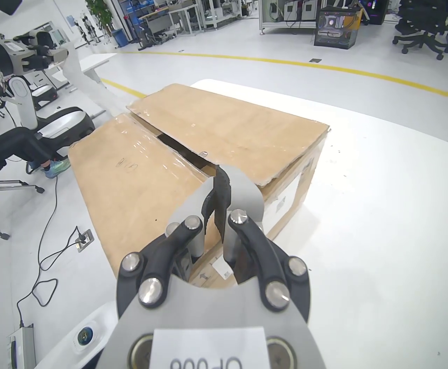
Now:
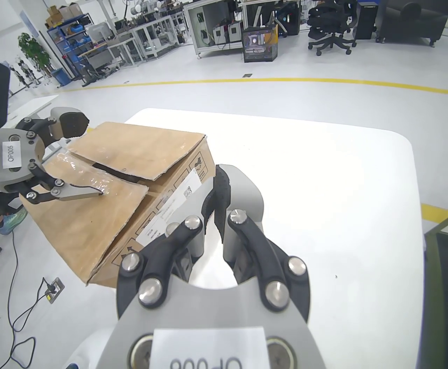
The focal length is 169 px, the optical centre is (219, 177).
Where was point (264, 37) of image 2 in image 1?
[343, 21]
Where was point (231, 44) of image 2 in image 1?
[302, 23]
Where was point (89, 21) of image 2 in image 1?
out of view
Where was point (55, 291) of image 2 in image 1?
[85, 241]
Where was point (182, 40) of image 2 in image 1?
[246, 13]
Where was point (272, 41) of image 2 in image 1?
[352, 26]
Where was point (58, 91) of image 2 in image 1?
[115, 51]
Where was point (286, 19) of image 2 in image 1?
[371, 5]
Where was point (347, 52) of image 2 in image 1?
[438, 57]
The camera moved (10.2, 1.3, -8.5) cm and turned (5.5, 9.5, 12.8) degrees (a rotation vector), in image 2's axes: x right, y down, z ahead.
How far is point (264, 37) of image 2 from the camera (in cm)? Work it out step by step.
In image 1: (343, 21)
Lens distortion: too large to triangulate
Depth ≈ 233.0 cm
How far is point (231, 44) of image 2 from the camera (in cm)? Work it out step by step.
In image 1: (302, 23)
Lens distortion: too large to triangulate
Depth ≈ 288.8 cm
